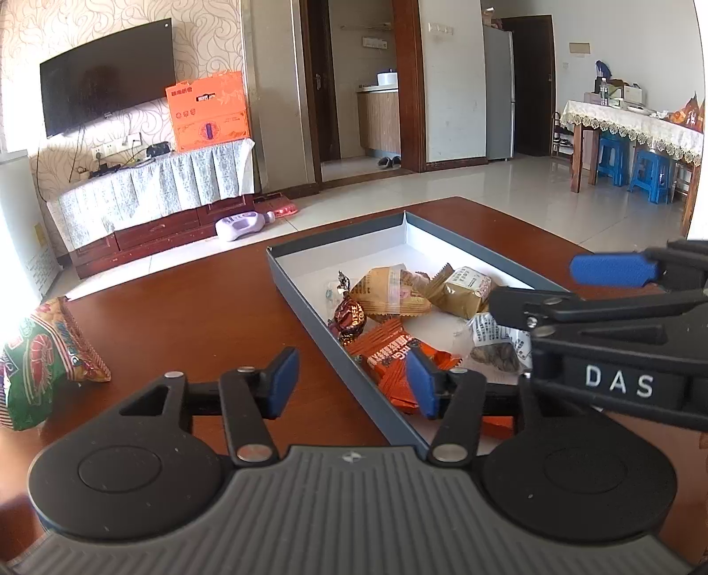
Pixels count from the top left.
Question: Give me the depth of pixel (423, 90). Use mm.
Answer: 2462mm

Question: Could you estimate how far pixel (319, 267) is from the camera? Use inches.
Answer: 14.2in

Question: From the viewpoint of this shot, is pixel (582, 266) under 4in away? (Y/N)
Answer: N

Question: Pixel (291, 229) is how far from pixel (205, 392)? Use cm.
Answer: 171.1cm

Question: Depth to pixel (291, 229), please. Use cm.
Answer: 175.5cm

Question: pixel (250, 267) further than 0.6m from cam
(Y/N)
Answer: N

